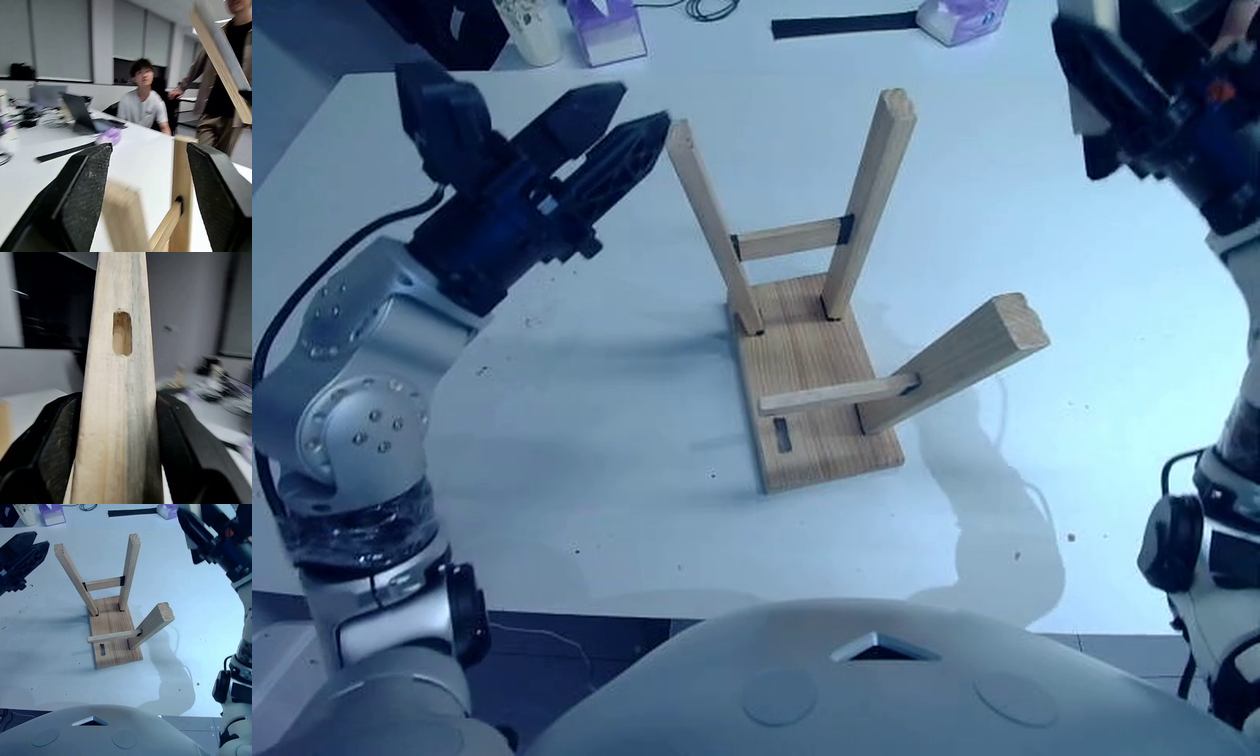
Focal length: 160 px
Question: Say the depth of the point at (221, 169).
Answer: 6.0 cm

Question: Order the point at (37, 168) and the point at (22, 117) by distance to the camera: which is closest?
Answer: The point at (37, 168)

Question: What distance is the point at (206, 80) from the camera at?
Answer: 108.9 cm

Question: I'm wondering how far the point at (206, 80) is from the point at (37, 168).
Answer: 111.3 cm

